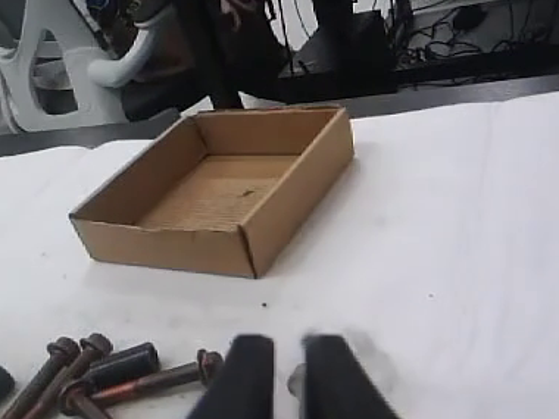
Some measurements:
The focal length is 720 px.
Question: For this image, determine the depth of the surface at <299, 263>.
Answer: Somewhere near 45.2 cm.

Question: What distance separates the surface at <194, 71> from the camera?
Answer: I'd estimate 187.8 cm.

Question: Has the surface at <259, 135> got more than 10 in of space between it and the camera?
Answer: yes

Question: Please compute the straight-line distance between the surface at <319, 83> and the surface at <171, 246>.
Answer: 141.0 cm

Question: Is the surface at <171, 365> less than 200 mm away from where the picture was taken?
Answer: no

